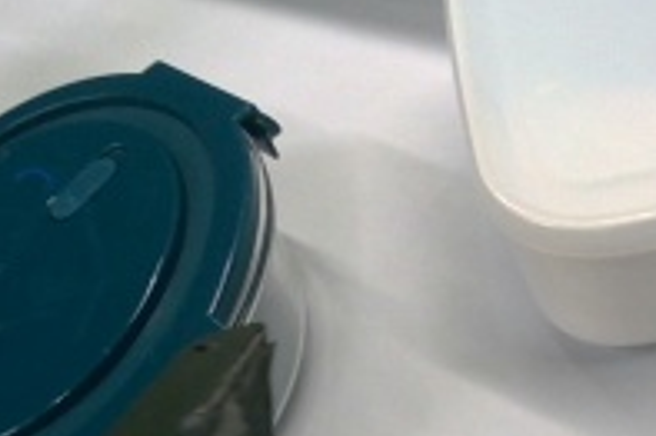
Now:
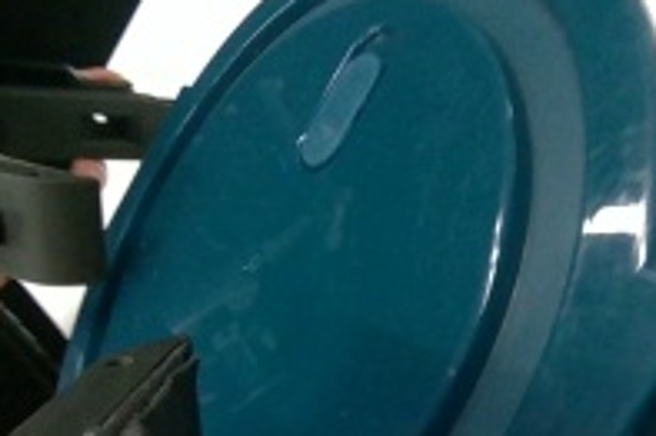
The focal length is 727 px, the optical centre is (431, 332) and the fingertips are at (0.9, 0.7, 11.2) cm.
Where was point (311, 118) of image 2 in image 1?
[60, 188]
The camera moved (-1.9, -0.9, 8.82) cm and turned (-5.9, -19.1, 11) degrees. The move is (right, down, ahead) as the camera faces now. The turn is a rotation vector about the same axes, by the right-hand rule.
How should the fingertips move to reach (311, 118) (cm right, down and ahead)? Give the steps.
In image 1: (60, 188)
Lens distortion: small
Corrected for the turn = (60, 188) rotated by (5.9, 19.1, -11) degrees = (299, 174)
Parallax in y = 174 - 118 = 56 px
Pixels from centre = 174 - 332 = -158 px
Depth = (focal length * move down - pixels from centre * move ahead) / parallax = (727 * (-0.9) - (-158) * 8.82) / 56 = (-654.3 - (-1393.56)) / 56 = 739.26 / 56 = 13.2 cm
Right of the camera = (x - centre x) * depth / focal length = (311 - 431) * 13.2 / 727 = -2.2 cm
Down from the camera = (y - centre y) * depth / focal length = (118 - 332) * 13.2 / 727 = -3.9 cm
Offset = (right, down, depth) - fingertips = (-2.2, -3.9, 13.2) - (0.9, 0.7, 11.2) = (-3.1, -4.6, 2.0) cm
Between the fingers? no
